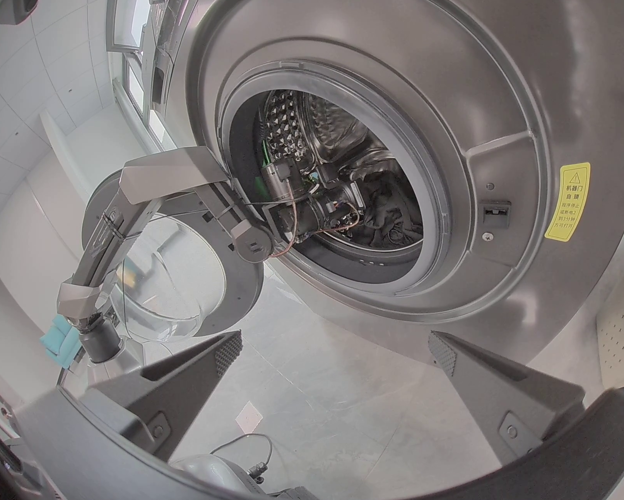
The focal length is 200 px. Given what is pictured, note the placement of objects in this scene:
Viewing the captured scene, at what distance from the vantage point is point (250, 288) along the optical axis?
45.9cm

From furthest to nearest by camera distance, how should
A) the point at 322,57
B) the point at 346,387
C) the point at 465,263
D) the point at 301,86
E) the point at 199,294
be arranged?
the point at 346,387 → the point at 199,294 → the point at 465,263 → the point at 301,86 → the point at 322,57

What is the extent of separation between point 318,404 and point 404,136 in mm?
630

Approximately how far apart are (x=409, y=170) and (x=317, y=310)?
58.3cm

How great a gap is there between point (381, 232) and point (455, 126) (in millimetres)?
270

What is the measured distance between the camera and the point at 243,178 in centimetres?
31.2

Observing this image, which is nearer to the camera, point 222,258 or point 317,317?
point 222,258

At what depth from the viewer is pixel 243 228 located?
266 mm

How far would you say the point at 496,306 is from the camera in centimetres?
14.7

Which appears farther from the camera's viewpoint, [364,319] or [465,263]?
[364,319]

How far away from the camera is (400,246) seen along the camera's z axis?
1.045 ft

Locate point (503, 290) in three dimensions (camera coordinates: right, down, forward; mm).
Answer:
(168, 40, 131)

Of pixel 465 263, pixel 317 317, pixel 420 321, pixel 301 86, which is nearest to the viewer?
pixel 301 86

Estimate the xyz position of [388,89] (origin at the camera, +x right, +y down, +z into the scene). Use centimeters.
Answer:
(4.5, -9.6, 9.2)

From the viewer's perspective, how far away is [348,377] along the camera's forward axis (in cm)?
50.7

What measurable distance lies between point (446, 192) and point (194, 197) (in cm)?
37.6

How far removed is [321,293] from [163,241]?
348mm

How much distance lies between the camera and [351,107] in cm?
11.1

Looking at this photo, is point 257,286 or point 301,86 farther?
point 257,286

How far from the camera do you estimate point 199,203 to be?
33.7 centimetres

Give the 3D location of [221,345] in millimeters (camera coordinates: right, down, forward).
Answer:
(-43, 45, 86)

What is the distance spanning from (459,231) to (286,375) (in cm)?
65.9

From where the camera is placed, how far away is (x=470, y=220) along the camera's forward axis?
0.119m
